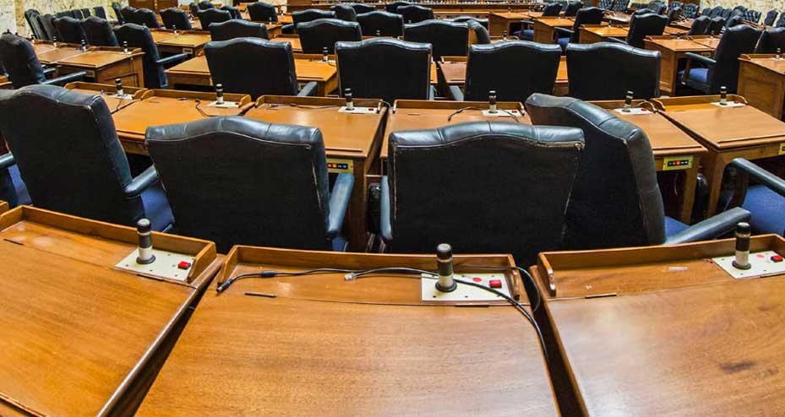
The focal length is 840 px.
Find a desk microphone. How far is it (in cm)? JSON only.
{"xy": [742, 246], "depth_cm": 221.0}
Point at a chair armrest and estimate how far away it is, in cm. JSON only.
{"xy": [711, 227], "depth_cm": 272.6}
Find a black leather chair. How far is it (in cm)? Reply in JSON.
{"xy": [618, 183], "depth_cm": 256.2}
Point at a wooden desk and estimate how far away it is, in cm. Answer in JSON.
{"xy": [301, 64], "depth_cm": 518.4}
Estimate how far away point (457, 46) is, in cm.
566.8
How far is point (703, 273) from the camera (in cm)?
222.5
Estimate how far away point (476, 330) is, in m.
2.017
